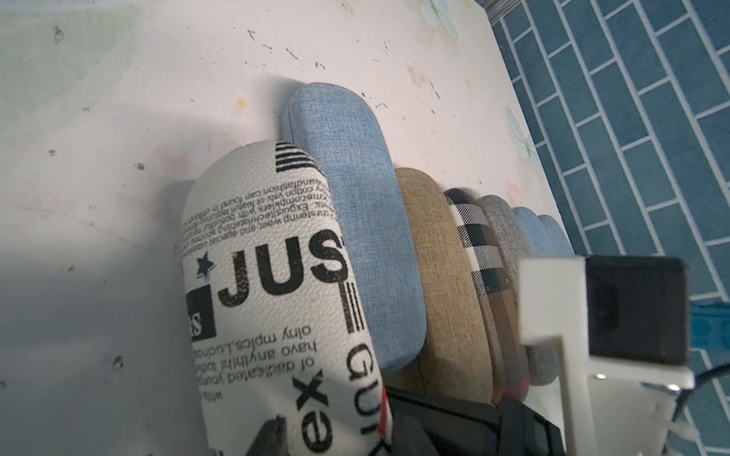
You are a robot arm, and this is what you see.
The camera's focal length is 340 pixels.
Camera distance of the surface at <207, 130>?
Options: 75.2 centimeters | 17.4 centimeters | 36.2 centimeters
17.4 centimeters
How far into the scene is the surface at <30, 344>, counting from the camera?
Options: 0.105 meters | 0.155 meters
0.105 meters
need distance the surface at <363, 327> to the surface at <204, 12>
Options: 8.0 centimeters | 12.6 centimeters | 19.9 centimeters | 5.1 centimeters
19.9 centimeters
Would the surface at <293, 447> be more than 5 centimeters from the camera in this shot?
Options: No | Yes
Yes
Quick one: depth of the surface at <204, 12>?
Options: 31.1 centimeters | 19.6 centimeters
19.6 centimeters
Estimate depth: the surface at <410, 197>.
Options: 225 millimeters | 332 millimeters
225 millimeters
